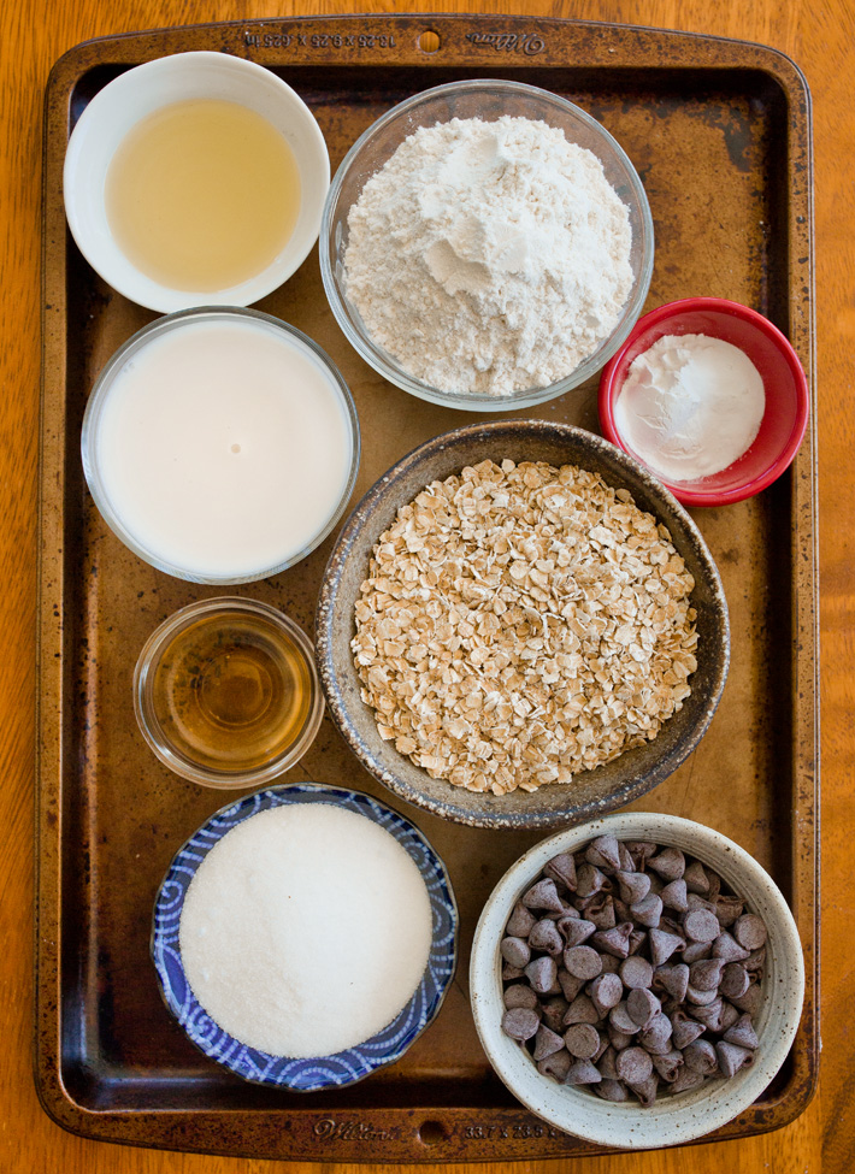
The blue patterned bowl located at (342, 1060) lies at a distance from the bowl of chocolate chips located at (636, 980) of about 9.6 centimeters.
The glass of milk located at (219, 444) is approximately 8.7 centimeters in width.
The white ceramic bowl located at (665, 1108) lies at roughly 31.8 centimeters from the camera.
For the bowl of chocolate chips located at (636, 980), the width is 10.2 centimeters.
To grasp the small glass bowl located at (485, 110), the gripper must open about 10.5 centimeters.
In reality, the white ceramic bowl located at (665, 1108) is 10.2 centimeters wide.
